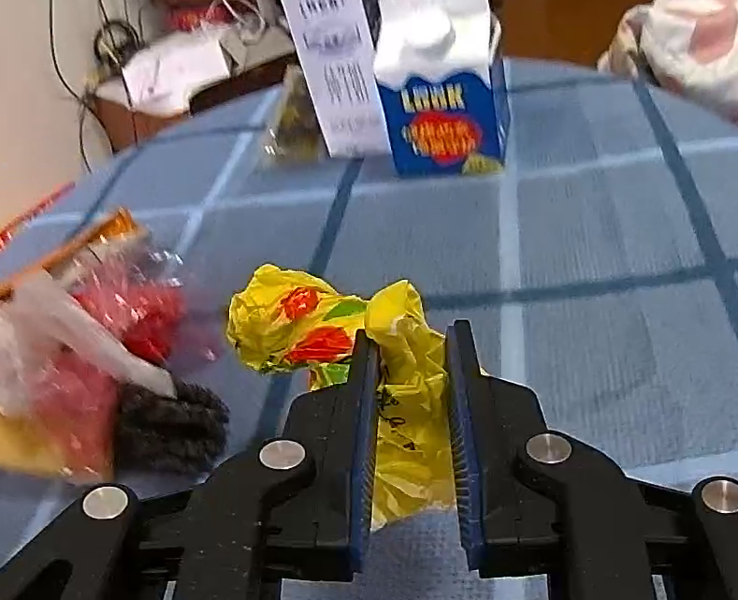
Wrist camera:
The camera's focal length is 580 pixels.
less depth (pixel 179,176 vs pixel 492,244) - pixel 492,244
pixel 270,30 distance from lens - 1285 mm
pixel 299,108 z distance from camera - 446 mm
closer one (pixel 530,54, pixel 431,247) - pixel 431,247
depth to pixel 613,449 - 201 mm
spatial distance pixel 270,30 to pixel 431,247 - 1183 mm
3D dist pixel 530,54 to pixel 179,176 - 1850 mm
